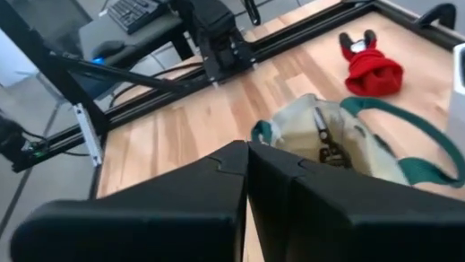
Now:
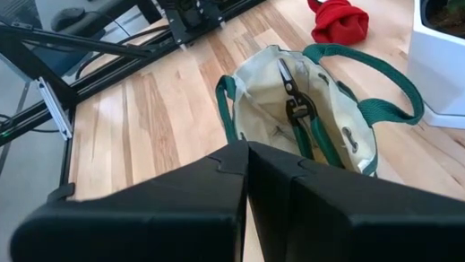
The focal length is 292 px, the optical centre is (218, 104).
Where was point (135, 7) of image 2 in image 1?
[170, 43]
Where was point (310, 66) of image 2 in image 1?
[346, 117]
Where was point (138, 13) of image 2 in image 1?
[173, 48]
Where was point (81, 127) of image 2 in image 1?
[111, 154]
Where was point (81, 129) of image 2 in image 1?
[111, 156]
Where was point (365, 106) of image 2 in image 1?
[407, 165]
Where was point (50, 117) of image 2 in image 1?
[82, 142]
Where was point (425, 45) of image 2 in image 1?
out of view
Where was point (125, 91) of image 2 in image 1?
[156, 123]
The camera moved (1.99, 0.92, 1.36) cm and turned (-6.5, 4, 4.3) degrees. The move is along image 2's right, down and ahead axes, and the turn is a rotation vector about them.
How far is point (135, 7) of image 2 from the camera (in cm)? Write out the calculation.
Same point in image 1: (170, 43)
Lens distortion: small
Without the rotation = (170, 43) rotated by (6.5, -4, -4.3) degrees = (141, 11)
Shift in x = 141 − 135 = 6 px, too small to triangulate
Depth by eye ≈ 95.2 cm
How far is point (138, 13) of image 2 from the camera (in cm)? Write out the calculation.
Same point in image 1: (173, 48)
Lens distortion: small
Without the rotation = (173, 48) rotated by (6.5, -4, -4.3) degrees = (145, 16)
Shift in x = 145 − 138 = 7 px, too small to triangulate
Depth by eye ≈ 99.6 cm
